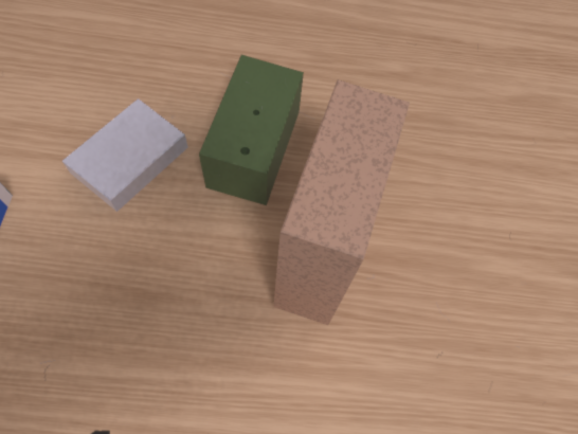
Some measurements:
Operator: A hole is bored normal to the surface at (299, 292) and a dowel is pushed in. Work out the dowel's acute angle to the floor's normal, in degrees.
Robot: 90°
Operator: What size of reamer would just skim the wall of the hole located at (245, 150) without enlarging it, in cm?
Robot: 0.6 cm
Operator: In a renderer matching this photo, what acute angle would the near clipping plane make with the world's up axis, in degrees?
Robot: 64°
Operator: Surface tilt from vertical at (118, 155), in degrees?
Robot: 90°
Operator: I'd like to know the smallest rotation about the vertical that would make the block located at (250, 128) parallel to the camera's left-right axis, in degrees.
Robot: 74°
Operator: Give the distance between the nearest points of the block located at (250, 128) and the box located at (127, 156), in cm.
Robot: 2.2 cm
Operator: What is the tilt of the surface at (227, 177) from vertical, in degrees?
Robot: 0°
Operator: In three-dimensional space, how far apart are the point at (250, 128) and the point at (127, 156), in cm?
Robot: 8.2 cm
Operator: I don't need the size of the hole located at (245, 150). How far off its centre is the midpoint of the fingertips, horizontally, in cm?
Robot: 17.2 cm
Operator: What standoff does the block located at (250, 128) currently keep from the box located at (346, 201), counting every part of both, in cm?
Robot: 2.7 cm
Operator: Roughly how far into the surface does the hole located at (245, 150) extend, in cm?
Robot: 0.7 cm
